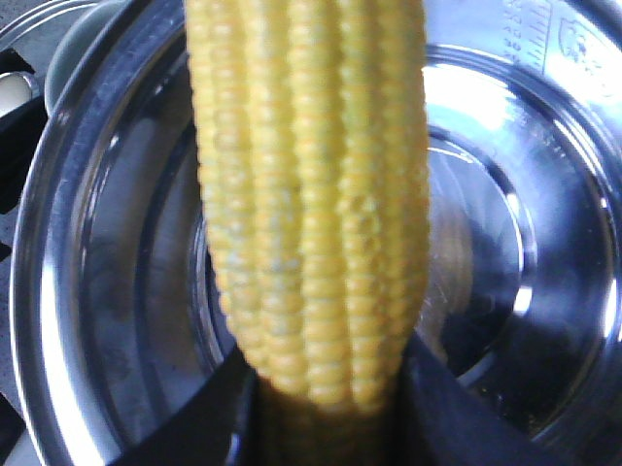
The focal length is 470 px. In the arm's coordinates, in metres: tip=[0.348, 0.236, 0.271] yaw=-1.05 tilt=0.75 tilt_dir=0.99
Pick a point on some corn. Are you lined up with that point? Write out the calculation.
Corn: pixel (311, 195)
Where the gripper would land if lowered vertically: (317, 351)
Gap right in the image ≈ 0.020 m
Gap up in the image ≈ 0.021 m
Image right, in the arm's axes = (cos(yaw), sin(yaw)) = (cos(-1.05), sin(-1.05)) = (0.498, -0.867)
Image up, in the arm's axes = (-sin(yaw), cos(yaw)) = (0.867, 0.498)
Move = gap right × image right + gap up × image up = 0.020 × (0.498, -0.867) + 0.021 × (0.867, 0.498) = (0.028, -0.007) m
New position = tip + move = (0.348, 0.236) + (0.028, -0.007) = (0.376, 0.229) m
Distance to move = √(0.028² + (-0.007)²) = 0.029 m
Lined up (within 0.02 m)? 0.029 ≥ 0.02, so no
